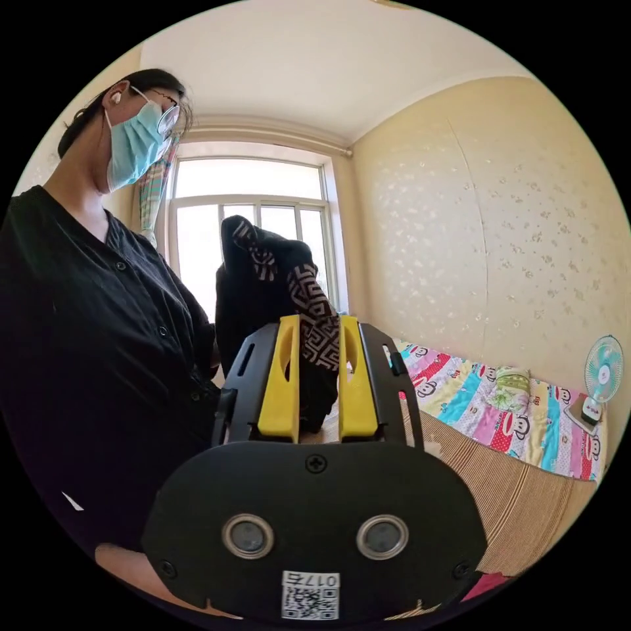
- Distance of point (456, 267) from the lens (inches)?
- 52.1 in
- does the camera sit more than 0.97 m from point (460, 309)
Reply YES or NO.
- YES
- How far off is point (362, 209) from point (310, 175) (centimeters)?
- 87.1 cm
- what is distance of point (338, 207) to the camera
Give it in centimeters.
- 207.4 cm
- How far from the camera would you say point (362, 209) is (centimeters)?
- 213.0 cm
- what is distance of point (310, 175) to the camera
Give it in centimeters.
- 205.5 cm
